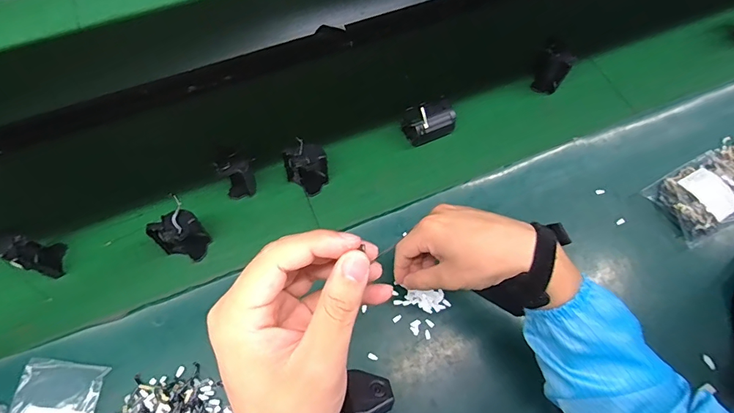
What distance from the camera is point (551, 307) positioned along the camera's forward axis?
0.366m

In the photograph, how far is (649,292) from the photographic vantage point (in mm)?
517

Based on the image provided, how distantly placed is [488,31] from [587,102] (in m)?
0.198

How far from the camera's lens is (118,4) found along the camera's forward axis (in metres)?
0.730

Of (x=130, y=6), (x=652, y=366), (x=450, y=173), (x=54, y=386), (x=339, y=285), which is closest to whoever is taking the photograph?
(x=339, y=285)

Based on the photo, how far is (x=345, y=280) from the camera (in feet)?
0.735

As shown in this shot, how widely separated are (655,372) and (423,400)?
0.222 meters

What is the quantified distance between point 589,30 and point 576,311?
1.264 meters

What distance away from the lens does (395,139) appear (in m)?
0.616

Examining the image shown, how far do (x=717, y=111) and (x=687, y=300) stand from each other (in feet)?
0.949

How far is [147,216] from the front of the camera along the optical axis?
545 millimetres

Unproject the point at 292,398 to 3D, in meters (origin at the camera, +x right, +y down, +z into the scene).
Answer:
(-0.036, 0.094, 0.206)

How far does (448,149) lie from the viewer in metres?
0.630

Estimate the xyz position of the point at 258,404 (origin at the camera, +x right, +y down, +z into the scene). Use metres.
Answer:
(-0.054, 0.100, 0.212)

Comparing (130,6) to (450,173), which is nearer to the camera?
(450,173)

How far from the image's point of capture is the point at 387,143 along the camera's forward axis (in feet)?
2.005

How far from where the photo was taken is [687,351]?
486mm

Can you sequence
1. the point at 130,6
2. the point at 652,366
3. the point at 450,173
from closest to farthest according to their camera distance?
1. the point at 652,366
2. the point at 450,173
3. the point at 130,6

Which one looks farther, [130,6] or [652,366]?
[130,6]

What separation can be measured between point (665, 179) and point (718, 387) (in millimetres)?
259

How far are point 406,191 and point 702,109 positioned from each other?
0.442 metres

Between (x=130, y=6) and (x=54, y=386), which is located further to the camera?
(x=130, y=6)

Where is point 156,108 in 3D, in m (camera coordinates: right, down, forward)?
(-0.328, -0.153, 0.656)
